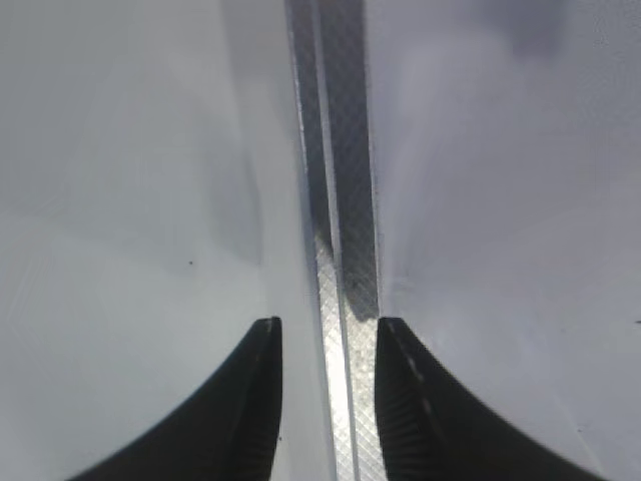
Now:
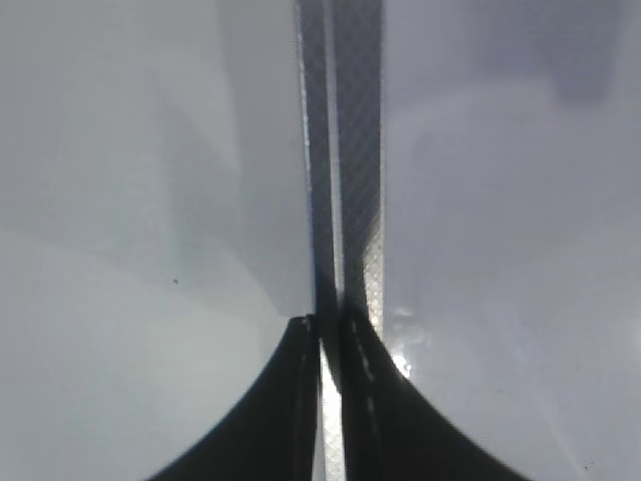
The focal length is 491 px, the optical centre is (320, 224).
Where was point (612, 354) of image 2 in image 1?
[586, 318]
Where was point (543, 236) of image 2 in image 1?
[516, 209]
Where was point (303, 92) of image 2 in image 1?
[298, 84]
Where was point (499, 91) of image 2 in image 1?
[469, 79]
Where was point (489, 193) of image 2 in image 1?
[465, 170]
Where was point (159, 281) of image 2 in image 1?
[176, 256]
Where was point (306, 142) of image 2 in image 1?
[302, 128]
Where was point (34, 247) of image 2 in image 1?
[66, 227]
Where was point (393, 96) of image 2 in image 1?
[376, 85]
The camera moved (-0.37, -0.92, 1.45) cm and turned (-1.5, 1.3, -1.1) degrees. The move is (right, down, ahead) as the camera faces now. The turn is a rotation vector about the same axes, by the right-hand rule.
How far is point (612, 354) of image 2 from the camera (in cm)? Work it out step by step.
Match in image 1: (586, 318)
Lens distortion: small
Corrected for the turn = (586, 318) rotated by (1.5, -1.3, 1.1) degrees = (569, 309)
Shift in y = 309 - 354 = -45 px
Pixels from centre = 309 - 224 = 85 px
Depth = (focal length * move down - pixels from centre * move ahead) / shift = (491 * (-0.92) - 85 * 1.45) / (-45) = (-451.72 - 123.25) / (-45) = -574.97 / (-45) = 12.8 cm
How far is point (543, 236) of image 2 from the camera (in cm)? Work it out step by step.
Match in image 1: (516, 209)
Lens distortion: small
Corrected for the turn = (516, 209) rotated by (1.5, -1.3, 1.1) degrees = (504, 200)
Shift in x = 504 - 543 = -39 px
Pixels from centre = 504 - 320 = 184 px
Depth = (focal length * move right - pixels from centre * move ahead) / shift = (491 * (-0.37) - 184 * 1.45) / (-39) = (-181.67 - 266.8) / (-39) = -448.47 / (-39) = 11.5 cm
